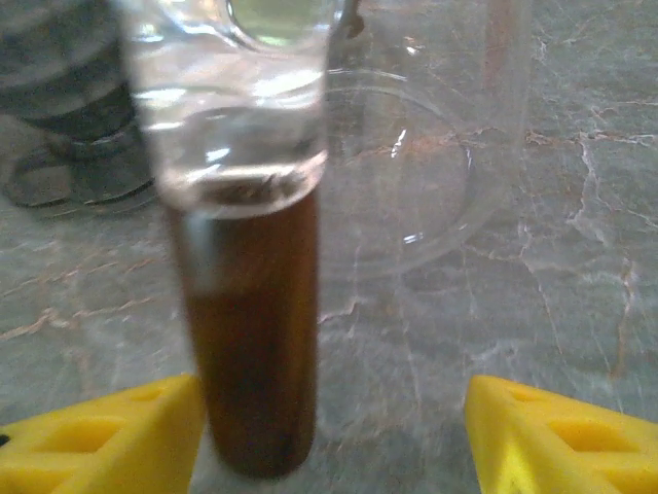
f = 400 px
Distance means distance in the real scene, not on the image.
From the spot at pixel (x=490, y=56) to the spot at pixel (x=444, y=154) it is 6.5 cm.
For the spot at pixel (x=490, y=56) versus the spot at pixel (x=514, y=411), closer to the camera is the spot at pixel (x=514, y=411).
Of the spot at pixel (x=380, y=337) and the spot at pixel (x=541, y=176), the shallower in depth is the spot at pixel (x=380, y=337).
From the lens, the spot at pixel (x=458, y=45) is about 19.0 cm away.
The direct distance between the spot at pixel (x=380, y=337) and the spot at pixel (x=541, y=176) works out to 8.7 cm.
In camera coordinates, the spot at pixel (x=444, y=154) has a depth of 15.8 cm.
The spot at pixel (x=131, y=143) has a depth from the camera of 15.9 cm.
